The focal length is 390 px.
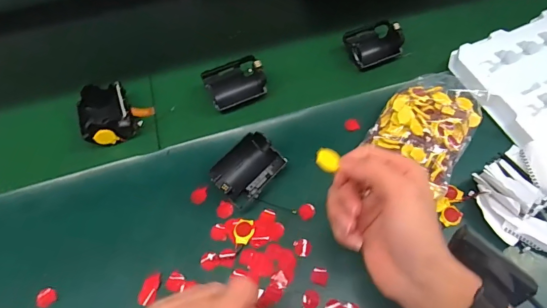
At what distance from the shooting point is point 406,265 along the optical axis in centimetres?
27.9

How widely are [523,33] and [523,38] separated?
0.036ft

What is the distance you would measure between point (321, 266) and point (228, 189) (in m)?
0.116

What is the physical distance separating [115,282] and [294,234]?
173 millimetres

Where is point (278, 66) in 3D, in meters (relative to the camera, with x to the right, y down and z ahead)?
(0.009, -0.118, 0.523)

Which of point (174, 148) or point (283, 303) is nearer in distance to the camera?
point (283, 303)

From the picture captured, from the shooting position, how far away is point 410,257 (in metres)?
0.276

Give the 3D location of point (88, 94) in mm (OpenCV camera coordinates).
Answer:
(-217, -73, 500)

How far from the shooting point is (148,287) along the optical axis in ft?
1.270

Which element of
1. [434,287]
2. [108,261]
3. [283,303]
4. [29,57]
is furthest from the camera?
[29,57]

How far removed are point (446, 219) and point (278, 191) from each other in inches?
6.93

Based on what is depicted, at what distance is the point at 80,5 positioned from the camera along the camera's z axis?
2.179 feet

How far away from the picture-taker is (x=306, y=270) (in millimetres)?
379

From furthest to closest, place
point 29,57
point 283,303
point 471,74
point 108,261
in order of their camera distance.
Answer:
1. point 29,57
2. point 471,74
3. point 108,261
4. point 283,303

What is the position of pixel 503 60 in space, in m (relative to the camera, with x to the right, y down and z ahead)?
(0.303, -0.123, 0.472)

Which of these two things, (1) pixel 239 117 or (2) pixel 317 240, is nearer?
(2) pixel 317 240

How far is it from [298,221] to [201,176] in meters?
0.114

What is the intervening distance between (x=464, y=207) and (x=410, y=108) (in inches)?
4.78

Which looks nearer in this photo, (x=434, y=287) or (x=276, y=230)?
(x=434, y=287)

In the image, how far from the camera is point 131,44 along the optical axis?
685 millimetres

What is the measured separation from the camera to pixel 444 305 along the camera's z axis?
10.76 inches

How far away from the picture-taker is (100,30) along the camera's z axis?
2.207 ft

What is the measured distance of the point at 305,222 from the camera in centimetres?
40.0
